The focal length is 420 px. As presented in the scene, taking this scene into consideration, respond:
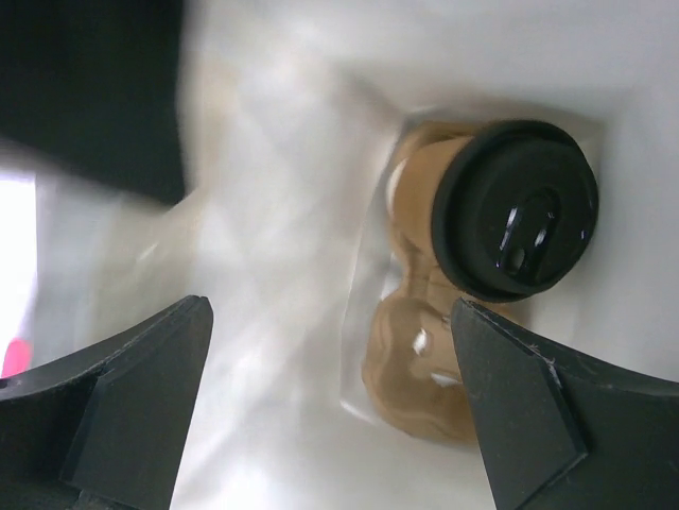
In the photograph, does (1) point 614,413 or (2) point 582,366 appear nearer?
(1) point 614,413

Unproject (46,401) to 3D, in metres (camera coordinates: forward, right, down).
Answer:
(0.065, -0.046, 0.023)

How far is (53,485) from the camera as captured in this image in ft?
0.224

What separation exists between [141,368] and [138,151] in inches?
1.92

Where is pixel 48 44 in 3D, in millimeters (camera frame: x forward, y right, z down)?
(64, -45, -33)

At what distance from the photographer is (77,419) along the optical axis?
7.2 centimetres

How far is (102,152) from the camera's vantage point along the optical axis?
81 mm

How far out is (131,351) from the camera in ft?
0.309

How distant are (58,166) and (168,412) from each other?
0.069 meters

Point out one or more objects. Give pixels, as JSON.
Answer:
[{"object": "cup", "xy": [499, 208]}]

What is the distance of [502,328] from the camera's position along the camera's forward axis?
10.9 centimetres

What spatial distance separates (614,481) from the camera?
6.7 cm

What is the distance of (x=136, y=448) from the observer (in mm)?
94

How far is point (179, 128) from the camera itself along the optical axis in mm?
100

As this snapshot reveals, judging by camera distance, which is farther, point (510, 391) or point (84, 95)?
point (510, 391)
